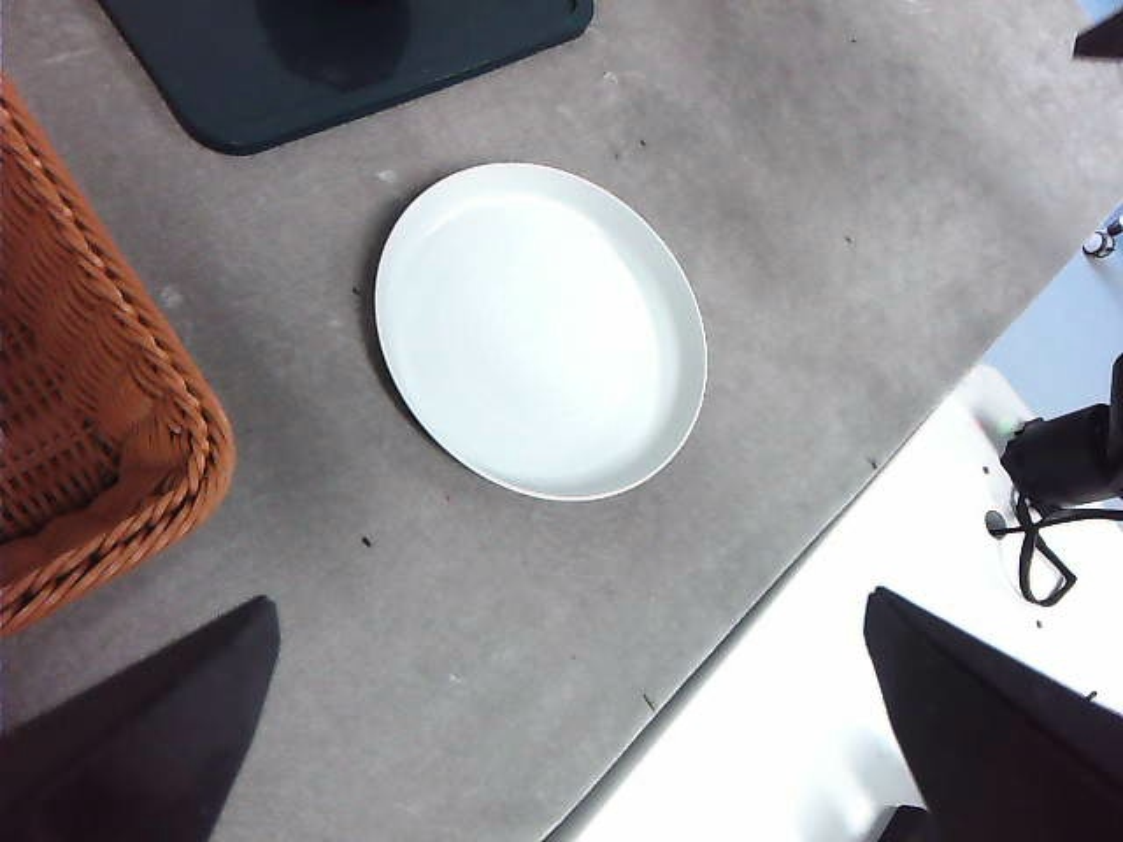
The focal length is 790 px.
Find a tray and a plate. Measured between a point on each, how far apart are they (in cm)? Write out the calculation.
Tray: at (228, 71), depth ≈ 38.5 cm
Plate: at (539, 328), depth ≈ 42.3 cm
Gap in the image plane ≈ 19.0 cm
Depth gap = 42.3 - 38.5 = 3.8 cm
Distance = √(gap in the image plane² + depth gap²) = √(19.0² + 3.8²) = 19.4 cm
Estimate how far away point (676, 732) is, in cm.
39.6
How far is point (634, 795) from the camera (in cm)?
37.8
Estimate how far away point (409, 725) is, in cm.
34.4
